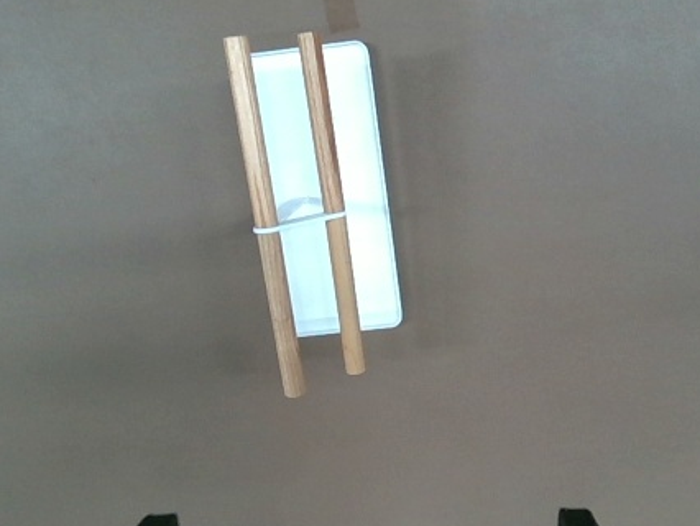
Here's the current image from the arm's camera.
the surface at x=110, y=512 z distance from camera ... 636mm
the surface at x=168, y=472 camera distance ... 619mm
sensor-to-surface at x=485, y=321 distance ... 552mm
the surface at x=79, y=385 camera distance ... 608mm
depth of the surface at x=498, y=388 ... 565mm
